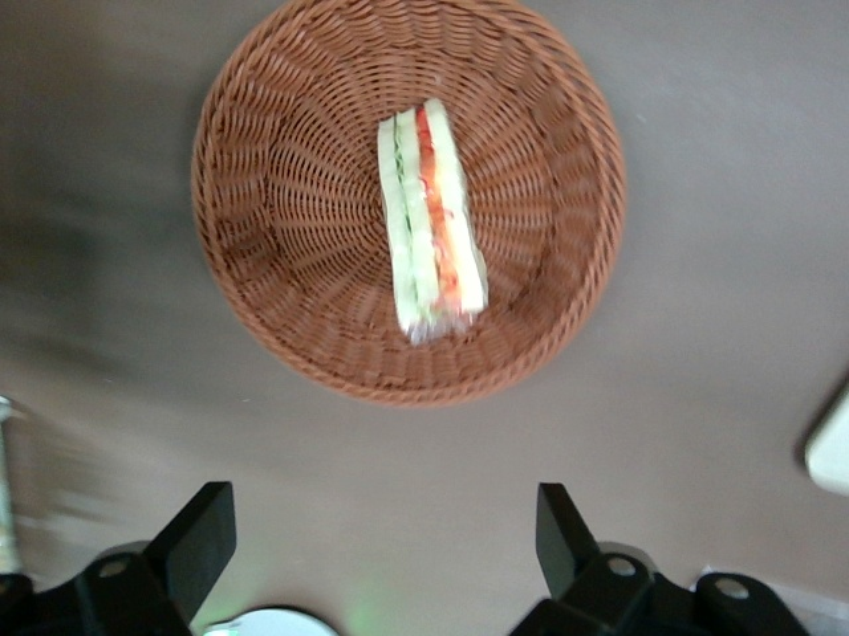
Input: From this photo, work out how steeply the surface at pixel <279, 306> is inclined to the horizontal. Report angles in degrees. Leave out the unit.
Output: 55
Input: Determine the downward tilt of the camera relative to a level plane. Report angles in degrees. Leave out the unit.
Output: 65
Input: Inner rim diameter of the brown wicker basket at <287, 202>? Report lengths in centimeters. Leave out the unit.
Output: 27.3
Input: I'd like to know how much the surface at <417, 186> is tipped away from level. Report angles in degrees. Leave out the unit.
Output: 47
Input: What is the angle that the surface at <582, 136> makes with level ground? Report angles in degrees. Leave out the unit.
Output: 64
